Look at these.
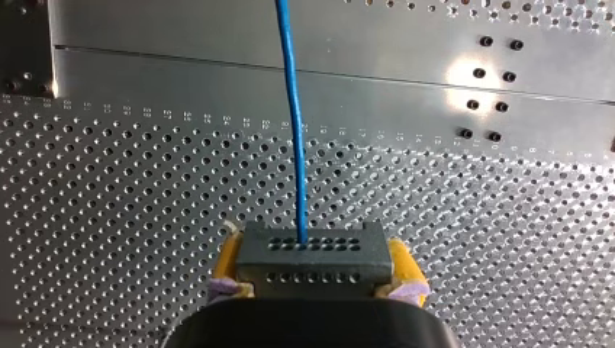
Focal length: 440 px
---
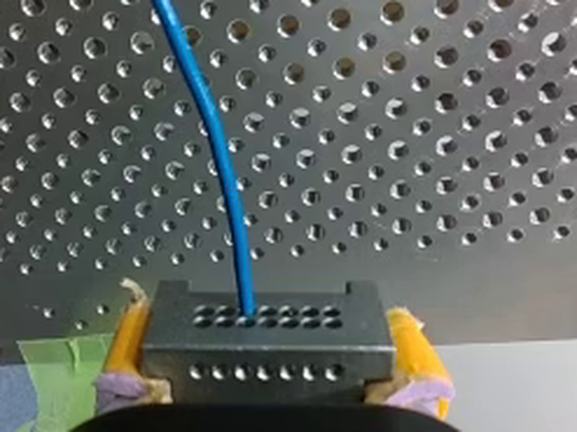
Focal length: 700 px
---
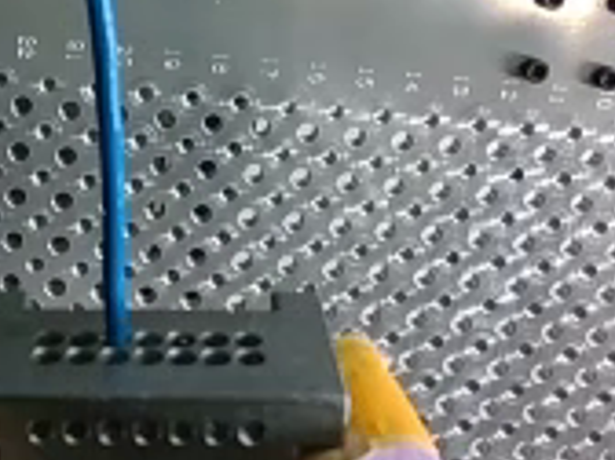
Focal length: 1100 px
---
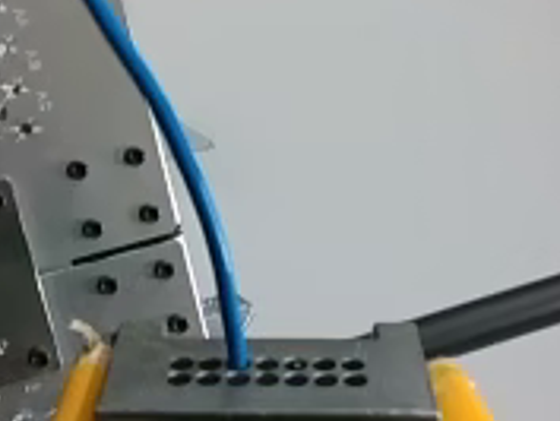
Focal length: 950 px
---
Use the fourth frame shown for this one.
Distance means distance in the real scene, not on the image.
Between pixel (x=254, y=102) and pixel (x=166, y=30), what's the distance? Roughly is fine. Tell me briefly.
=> Best guess: 13 cm.
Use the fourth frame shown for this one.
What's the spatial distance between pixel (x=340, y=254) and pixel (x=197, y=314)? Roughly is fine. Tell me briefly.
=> Roughly 65 cm.
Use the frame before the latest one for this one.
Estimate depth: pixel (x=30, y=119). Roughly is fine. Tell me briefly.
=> It's 44 cm away.
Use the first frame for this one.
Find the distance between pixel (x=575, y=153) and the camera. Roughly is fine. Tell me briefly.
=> Roughly 46 cm.
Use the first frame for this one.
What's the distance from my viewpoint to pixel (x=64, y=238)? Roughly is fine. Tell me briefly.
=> It's roughly 48 cm from the lens.
